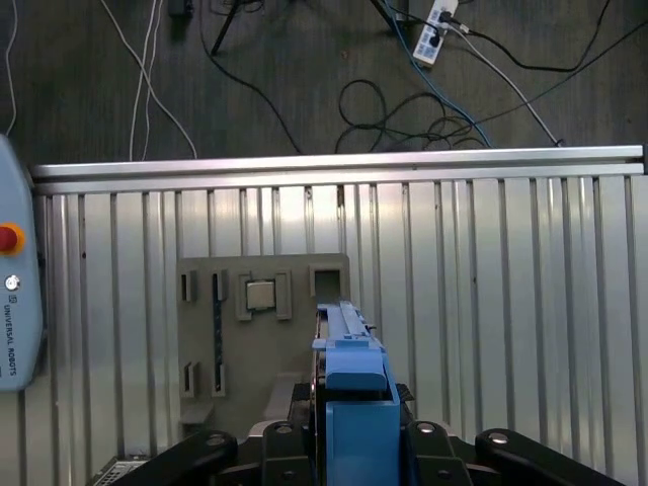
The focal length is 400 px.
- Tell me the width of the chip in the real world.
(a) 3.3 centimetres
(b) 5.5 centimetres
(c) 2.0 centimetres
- a
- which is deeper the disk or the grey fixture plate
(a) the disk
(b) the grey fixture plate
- b
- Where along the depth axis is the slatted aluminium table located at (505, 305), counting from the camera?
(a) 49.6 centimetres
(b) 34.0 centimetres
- a
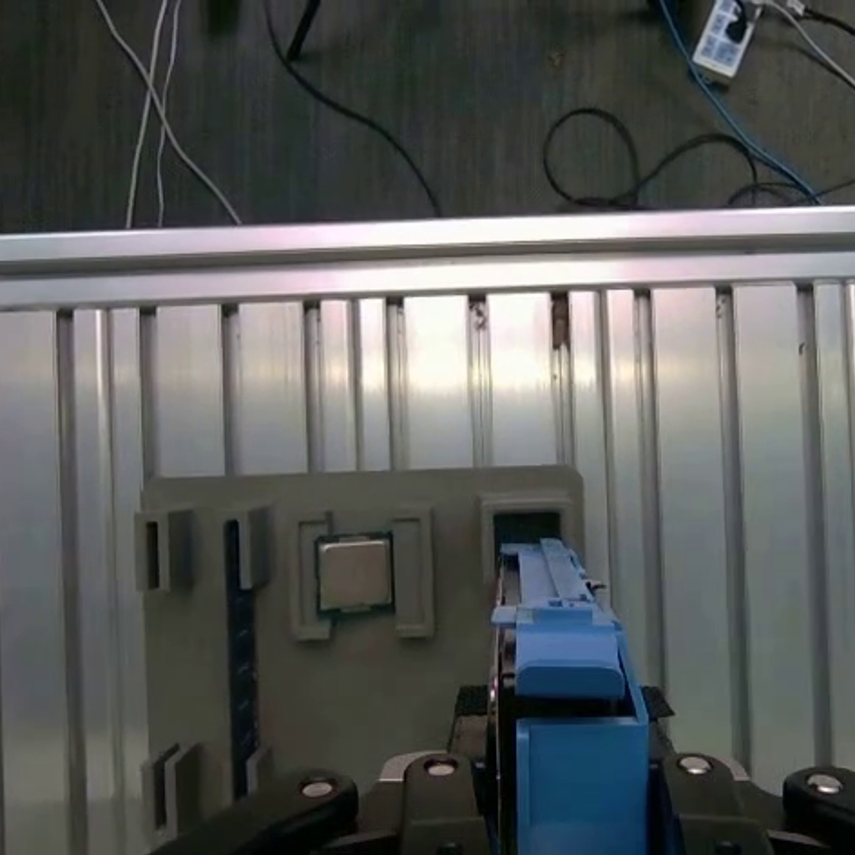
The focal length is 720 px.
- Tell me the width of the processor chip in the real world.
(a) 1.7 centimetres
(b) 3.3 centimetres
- b
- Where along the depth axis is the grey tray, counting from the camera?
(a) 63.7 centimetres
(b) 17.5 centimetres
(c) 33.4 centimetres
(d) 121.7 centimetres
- c
